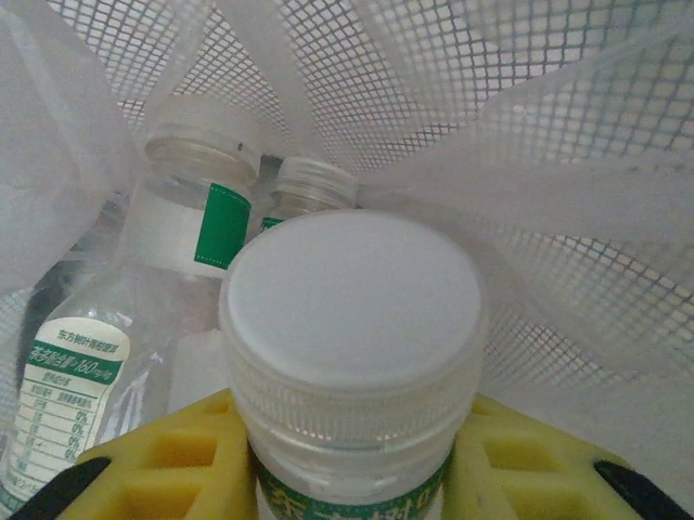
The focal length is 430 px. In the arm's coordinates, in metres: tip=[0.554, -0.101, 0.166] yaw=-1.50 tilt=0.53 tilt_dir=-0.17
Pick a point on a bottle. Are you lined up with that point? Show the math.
Bottle: at (352, 347)
Spot straight below the gripper: (350, 412)
Offset right in the image ≈ -0.006 m
Offset up in the image ≈ 0.020 m
Image right, in the arm's axes = (cos(yaw), sin(yaw)) = (cos(-1.50), sin(-1.50)) = (0.071, -0.997)
Image up, in the arm's axes = (-sin(yaw), cos(yaw)) = (0.997, 0.071)
Move = offset right · image right + offset up · image up = -0.006 · (0.071, -0.997) + 0.020 · (0.997, 0.071) = (0.020, 0.007) m
Goal = tip + move = (0.554, -0.101) + (0.020, 0.007) = (0.574, -0.094) m
Length of the move = √(0.020² + 0.007²) = 0.021 m
Lined up (within 0.02 m)? 0.021 ≥ 0.02, so no
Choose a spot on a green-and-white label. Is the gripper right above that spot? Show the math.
Green-and-white label: at (78, 354)
Spot straight below the gripper: (350, 412)
Offset right in the image ≈ -0.076 m
Offset up in the image ≈ 0.005 m
Image right, in the arm's axes = (cos(yaw), sin(yaw)) = (cos(-1.50), sin(-1.50)) = (0.071, -0.997)
Image up, in the arm's axes = (-sin(yaw), cos(yaw)) = (0.997, 0.071)
Move = offset right · image right + offset up · image up = -0.076 · (0.071, -0.997) + 0.005 · (0.997, 0.071) = (0.000, 0.076) m
Goal = tip + move = (0.554, -0.101) + (0.000, 0.076) = (0.554, -0.025) m
Length of the move = √(0.000² + 0.076²) = 0.076 m
Lined up (within 0.02 m)? 0.076 ≥ 0.02, so no
